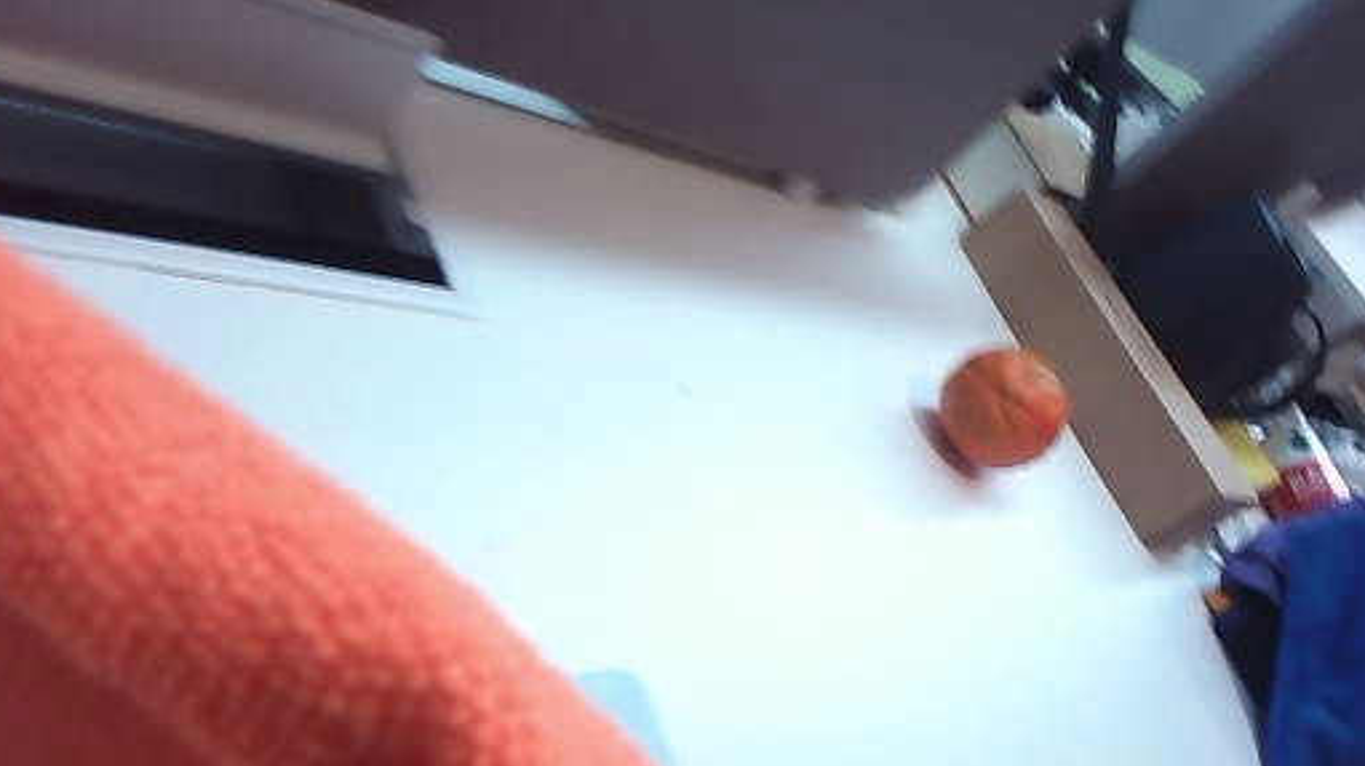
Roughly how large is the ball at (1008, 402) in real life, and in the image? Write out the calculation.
Physical size ≈ 7.6 cm
Edges: (959, 451), (1048, 363)
Apparent size = √((1048 − 959)² + (451 − 363)²) = 125 px
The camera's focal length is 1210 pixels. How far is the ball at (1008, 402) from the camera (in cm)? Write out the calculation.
Distance = focal length × physical size ÷ apparent size = 1210 × 7.6 ÷ 125 = 73.6 cm
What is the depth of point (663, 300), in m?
0.639
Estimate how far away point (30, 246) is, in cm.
40.2
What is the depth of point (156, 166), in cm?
46.1
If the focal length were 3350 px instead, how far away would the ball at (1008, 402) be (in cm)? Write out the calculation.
Distance = focal length × physical size ÷ apparent size = 3350 × 7.6 ÷ 125 = 203.7 cm
